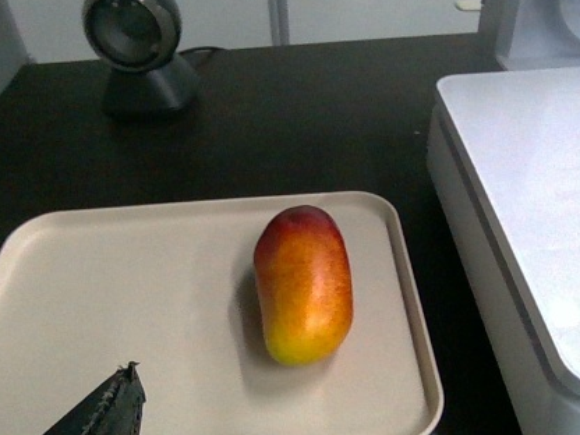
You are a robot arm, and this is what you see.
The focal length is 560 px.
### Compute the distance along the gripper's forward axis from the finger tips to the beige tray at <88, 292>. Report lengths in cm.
25.3 centimetres

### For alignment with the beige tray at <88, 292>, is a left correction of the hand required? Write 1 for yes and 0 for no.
1

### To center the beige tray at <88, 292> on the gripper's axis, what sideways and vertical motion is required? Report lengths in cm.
left 16.8 centimetres / down 15.9 centimetres

